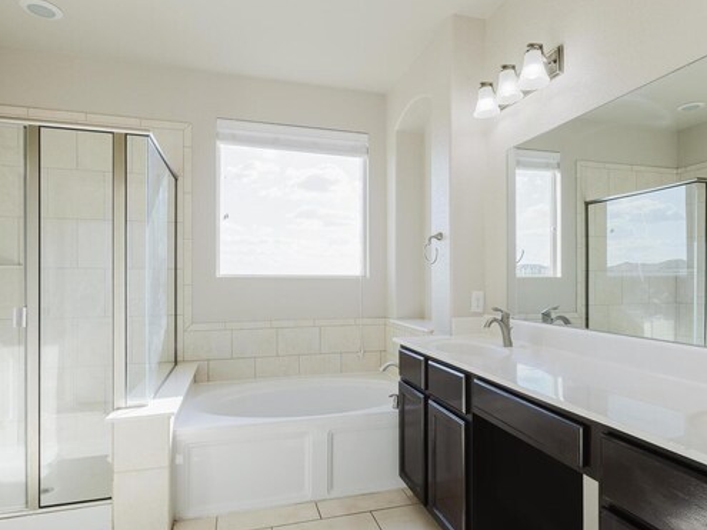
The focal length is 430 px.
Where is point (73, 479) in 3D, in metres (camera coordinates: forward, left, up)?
(2.21, 1.43, -1.10)

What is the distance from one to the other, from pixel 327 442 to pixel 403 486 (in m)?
0.53

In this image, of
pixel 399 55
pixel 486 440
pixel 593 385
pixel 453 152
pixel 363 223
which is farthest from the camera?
pixel 363 223

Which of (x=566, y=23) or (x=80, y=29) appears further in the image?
(x=80, y=29)

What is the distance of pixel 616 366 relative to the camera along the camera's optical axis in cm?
157

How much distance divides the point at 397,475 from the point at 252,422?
2.91ft

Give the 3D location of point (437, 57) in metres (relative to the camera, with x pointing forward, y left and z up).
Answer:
(2.66, -0.52, 1.27)

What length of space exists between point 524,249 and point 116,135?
7.07 feet

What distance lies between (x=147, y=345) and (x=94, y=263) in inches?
20.5

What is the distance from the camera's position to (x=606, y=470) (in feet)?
3.25

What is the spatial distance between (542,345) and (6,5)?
336 cm

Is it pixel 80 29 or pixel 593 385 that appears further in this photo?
pixel 80 29

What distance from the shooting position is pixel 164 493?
2.03 m

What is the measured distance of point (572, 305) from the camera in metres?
1.87

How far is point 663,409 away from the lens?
40.5 inches

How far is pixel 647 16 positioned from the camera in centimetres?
153

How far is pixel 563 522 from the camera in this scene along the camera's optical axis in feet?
5.55

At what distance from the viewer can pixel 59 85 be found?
2.97 m

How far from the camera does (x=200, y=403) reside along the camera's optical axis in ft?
8.73

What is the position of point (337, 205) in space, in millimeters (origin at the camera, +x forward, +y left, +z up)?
(3437, 121, 476)

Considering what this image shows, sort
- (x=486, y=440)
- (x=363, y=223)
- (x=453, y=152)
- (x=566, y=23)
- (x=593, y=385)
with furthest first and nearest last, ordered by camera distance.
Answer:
(x=363, y=223)
(x=453, y=152)
(x=566, y=23)
(x=486, y=440)
(x=593, y=385)

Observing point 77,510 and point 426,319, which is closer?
point 77,510

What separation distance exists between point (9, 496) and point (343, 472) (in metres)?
1.63
